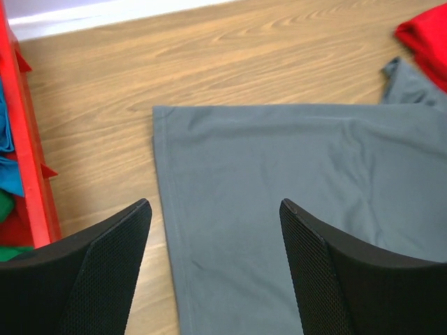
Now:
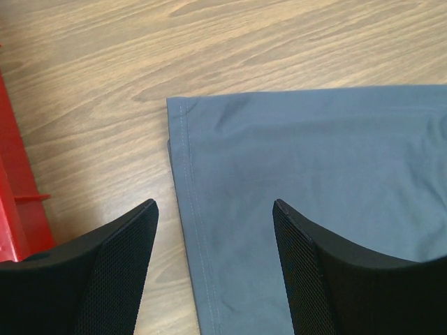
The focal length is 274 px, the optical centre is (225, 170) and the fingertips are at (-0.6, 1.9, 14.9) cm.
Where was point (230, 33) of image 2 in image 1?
[199, 68]
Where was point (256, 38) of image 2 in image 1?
[217, 71]
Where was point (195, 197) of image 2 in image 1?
[172, 178]
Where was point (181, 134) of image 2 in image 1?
[162, 131]
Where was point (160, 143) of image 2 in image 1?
[146, 140]
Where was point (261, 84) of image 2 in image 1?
[221, 102]
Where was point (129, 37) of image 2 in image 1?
[126, 68]
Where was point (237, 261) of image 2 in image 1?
[204, 228]
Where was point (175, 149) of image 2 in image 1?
[157, 141]
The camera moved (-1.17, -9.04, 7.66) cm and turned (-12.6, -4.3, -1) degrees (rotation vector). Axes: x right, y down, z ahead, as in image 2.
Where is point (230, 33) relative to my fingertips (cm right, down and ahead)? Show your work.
Same point in image 1: (199, 68)
Lens distortion: small
Corrected for the turn = (199, 68) rotated by (12.6, 4.3, 1) degrees = (220, -8)
Shift in y = -8 - 33 = -41 px
Pixels from centre = -8 - 170 = -178 px
Depth = (focal length * move down - pixels from centre * move ahead) / shift = (274 * (-9.04) - (-178) * 7.66) / (-41) = (-2476.96 - (-1363.48)) / (-41) = -1113.48 / (-41) = 27.2 cm
Right of the camera ~ 0.6 cm
Down from the camera ~ -13.7 cm
From the fingertips = (right, down, depth) - fingertips = (0.6, -13.7, 27.2) - (-0.6, 1.9, 14.9) = (1.2, -15.6, 12.3) cm
Is that point where the fingertips would close? no
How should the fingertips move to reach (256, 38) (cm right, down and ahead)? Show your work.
Same point in image 1: (217, 71)
Lens distortion: small
Corrected for the turn = (217, 71) rotated by (12.6, 4.3, 1) degrees = (240, -4)
Shift in y = -4 - 38 = -42 px
Pixels from centre = -4 - 170 = -174 px
Depth = (focal length * move down - pixels from centre * move ahead) / shift = (274 * (-9.04) - (-174) * 7.66) / (-42) = (-2476.96 - (-1332.84)) / (-42) = -1144.12 / (-42) = 27.2 cm
Right of the camera ~ 3.2 cm
Down from the camera ~ -13.3 cm
From the fingertips = (right, down, depth) - fingertips = (3.2, -13.3, 27.2) - (-0.6, 1.9, 14.9) = (3.8, -15.2, 12.3) cm
Is that point where the fingertips would close? no
